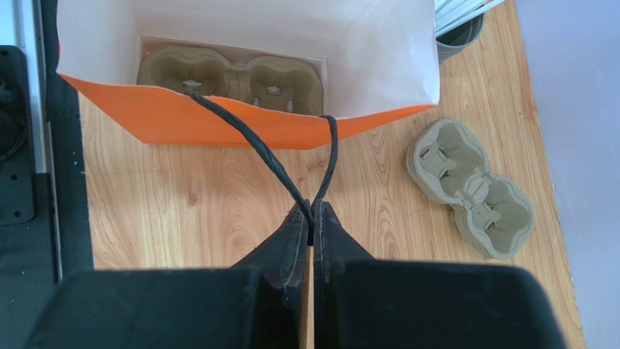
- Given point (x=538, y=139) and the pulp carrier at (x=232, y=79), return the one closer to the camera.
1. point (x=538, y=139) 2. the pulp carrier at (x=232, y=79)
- 2
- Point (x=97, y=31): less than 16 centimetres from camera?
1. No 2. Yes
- 1
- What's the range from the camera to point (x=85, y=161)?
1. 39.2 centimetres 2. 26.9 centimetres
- 1
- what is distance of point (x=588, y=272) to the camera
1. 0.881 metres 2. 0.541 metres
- 2
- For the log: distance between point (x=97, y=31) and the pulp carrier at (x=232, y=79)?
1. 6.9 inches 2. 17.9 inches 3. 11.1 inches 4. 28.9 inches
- 1
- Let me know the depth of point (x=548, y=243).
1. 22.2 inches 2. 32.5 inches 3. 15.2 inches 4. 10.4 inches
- 1
